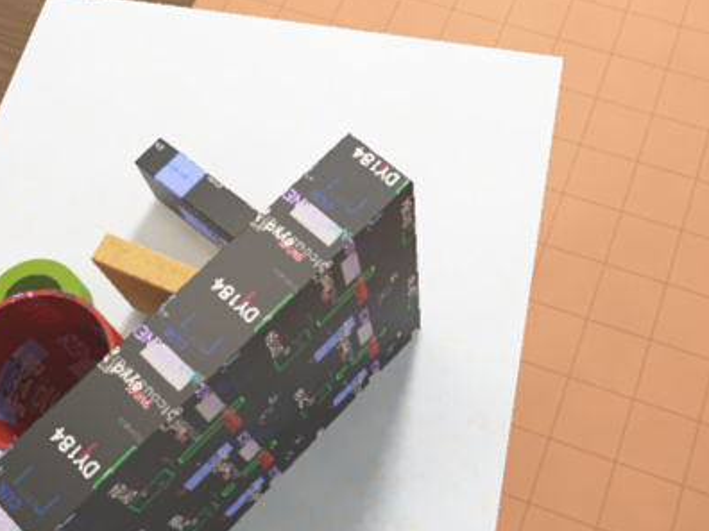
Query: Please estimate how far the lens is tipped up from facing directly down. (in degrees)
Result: 25 deg
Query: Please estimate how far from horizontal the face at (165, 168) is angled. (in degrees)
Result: 1 deg
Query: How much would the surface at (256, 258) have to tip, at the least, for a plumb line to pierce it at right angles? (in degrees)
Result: 0 deg
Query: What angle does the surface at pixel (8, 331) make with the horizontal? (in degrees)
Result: 89 deg
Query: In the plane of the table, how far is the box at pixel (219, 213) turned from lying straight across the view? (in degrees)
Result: 41 deg
